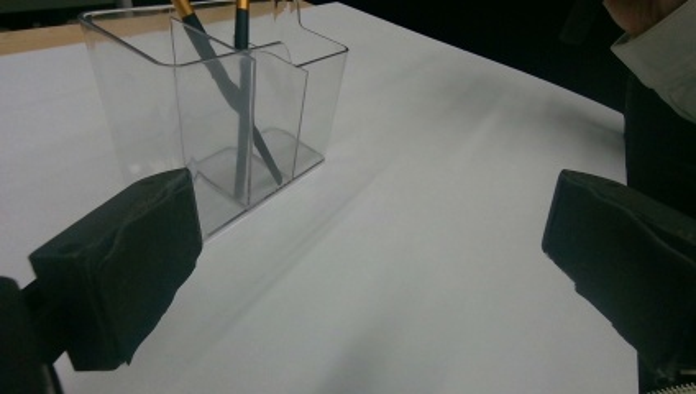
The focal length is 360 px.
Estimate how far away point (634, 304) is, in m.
0.064
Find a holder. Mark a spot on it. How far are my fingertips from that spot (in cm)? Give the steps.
Where the fingertips would meet: pixel (363, 181), depth ≈ 10.8 cm
Holder: pixel (220, 110), depth ≈ 15.8 cm
Ahead = object depth - fingertip depth = 15.8 - 10.8 = 5.0 cm
Right of the fingertips ≈ -6.1 cm
Down from the fingertips ≈ -3.4 cm
Straight-line distance = √(ahead² + right² + down²) = √(5.0² + (-6.1)² + (-3.4)²) = 8.6 cm
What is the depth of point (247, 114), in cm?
17.3
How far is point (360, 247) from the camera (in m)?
0.218
